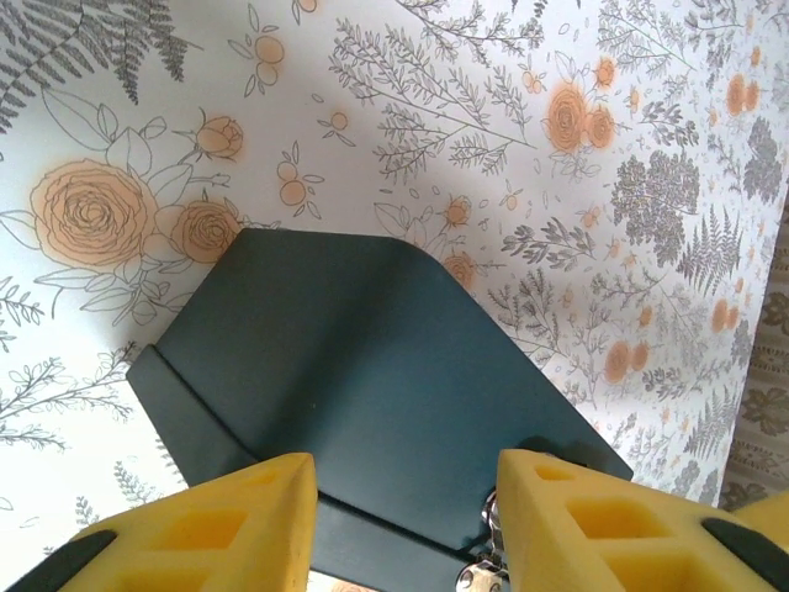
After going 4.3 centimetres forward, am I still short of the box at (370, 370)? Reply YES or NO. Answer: NO
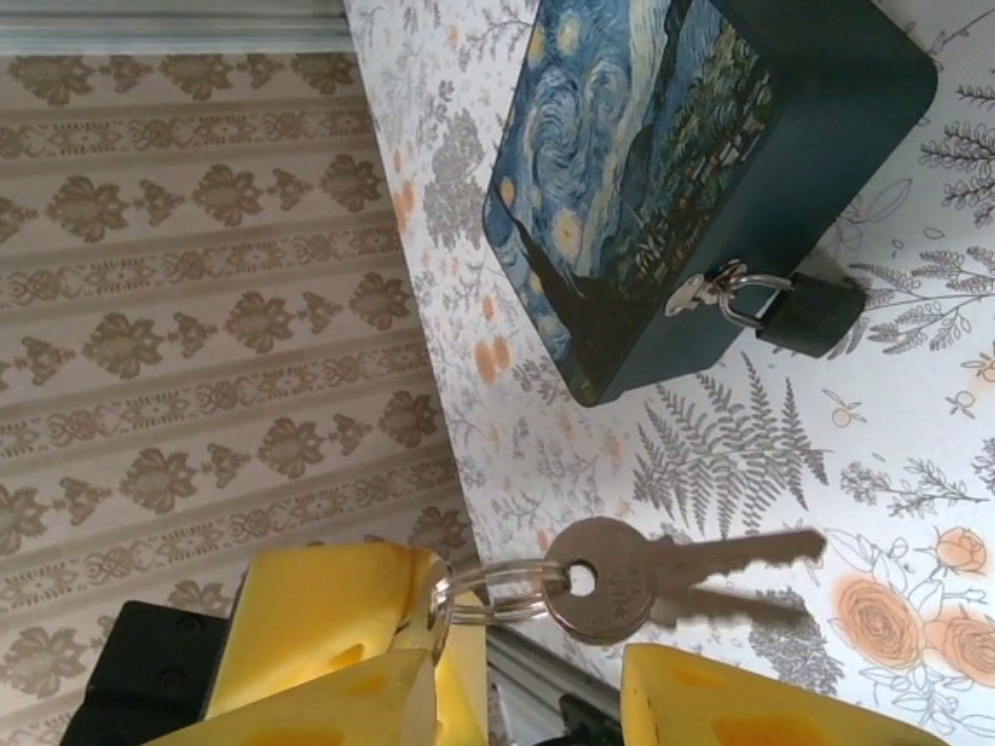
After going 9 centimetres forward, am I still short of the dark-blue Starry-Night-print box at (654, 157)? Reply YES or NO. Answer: YES
